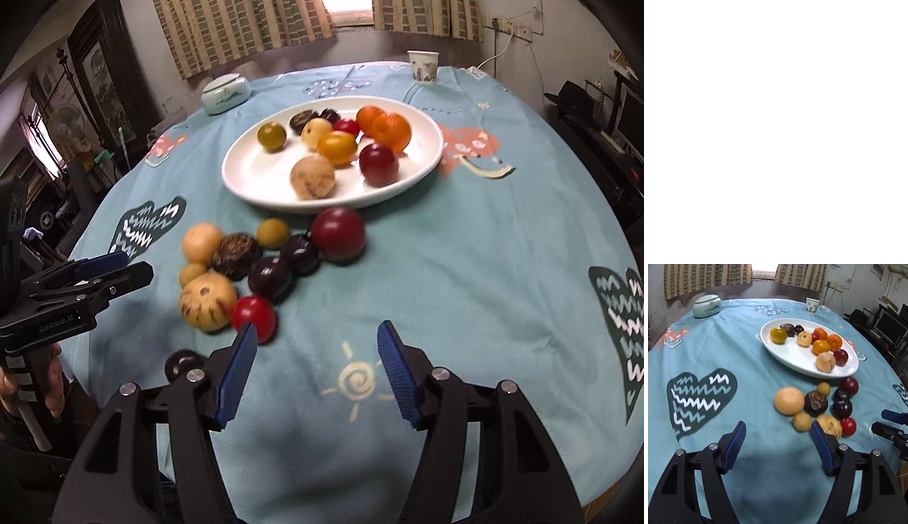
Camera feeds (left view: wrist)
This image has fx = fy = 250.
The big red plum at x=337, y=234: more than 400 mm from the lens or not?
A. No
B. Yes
A. No
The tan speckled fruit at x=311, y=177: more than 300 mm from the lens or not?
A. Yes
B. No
B. No
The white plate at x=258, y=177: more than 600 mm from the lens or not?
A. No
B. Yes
A. No
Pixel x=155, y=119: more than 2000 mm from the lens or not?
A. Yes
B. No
B. No
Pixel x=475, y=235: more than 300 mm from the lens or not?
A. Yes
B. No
B. No
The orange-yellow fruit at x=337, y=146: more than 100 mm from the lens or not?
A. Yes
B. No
A. Yes
